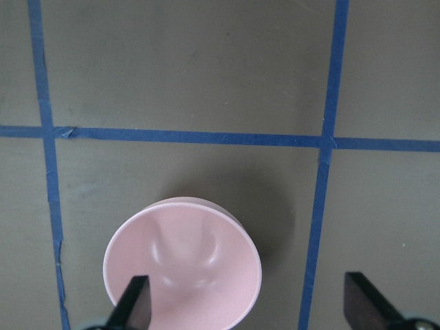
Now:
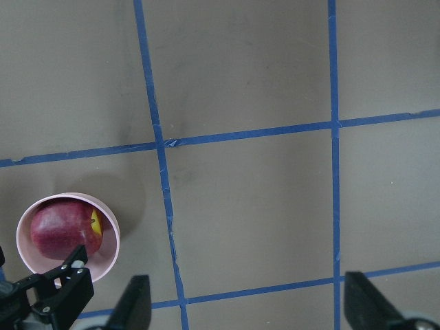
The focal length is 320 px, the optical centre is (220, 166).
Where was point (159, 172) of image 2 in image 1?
[44, 173]
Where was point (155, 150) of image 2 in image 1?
[39, 140]
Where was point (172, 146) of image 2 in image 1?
[66, 137]
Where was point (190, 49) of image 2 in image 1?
out of view
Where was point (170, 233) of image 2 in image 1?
[58, 264]
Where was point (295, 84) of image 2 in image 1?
[271, 68]
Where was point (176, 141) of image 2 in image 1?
[73, 131]
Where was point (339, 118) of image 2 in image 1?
[335, 134]
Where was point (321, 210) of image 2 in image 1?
[287, 267]
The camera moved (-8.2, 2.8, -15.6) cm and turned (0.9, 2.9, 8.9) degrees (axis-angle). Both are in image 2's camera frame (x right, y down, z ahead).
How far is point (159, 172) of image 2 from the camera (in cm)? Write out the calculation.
In image 1: (44, 173)
Lens distortion: small
Corrected for the turn = (44, 173) rotated by (-0.9, -2.9, -8.9) degrees = (26, 208)
Shift in x = 26 − 159 = -133 px
Pixels from centre = 26 − 220 = -194 px
Depth = (focal length × move right − pixels from centre × move ahead) / shift = (320 × (-8.2) − (-194) × (-15.6)) / (-133) = (-2624 − 3026.4) / (-133) = -5650.4 / (-133) = 42.5 cm
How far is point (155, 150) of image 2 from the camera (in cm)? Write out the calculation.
In image 1: (39, 140)
Lens distortion: small
Corrected for the turn = (39, 140) rotated by (-0.9, -2.9, -8.9) degrees = (16, 175)
Shift in x = 16 − 155 = -139 px
Pixels from centre = 16 − 220 = -204 px
Depth = (focal length × move right − pixels from centre × move ahead) / shift = (320 × (-8.2) − (-204) × (-15.6)) / (-139) = (-2624 − 3182.4) / (-139) = -5806.4 / (-139) = 41.8 cm
